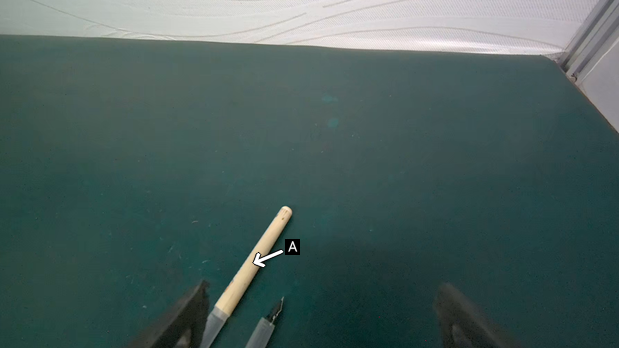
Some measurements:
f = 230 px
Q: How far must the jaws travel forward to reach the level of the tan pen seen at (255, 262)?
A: Something like 0.060 m.
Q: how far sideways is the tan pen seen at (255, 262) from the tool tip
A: Approximately 0.047 m left.
